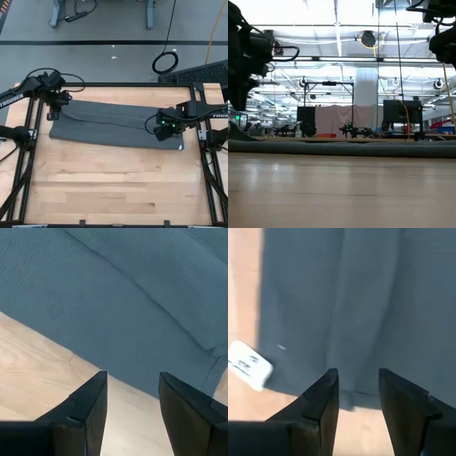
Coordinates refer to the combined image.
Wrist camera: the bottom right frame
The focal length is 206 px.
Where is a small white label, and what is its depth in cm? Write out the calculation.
Location: (248, 362)
Edges: (228, 348), (267, 380)
Apparent size = sqrt((267 - 228)^2 + (380 - 348)^2) = 50 px
Actual size: about 5.3 cm
Depth = focal length * actual size / apparent size = 206 * 5.3 / 50 = 21.8 cm
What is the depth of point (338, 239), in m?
0.186
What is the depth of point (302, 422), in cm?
5.6
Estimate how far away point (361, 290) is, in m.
0.192
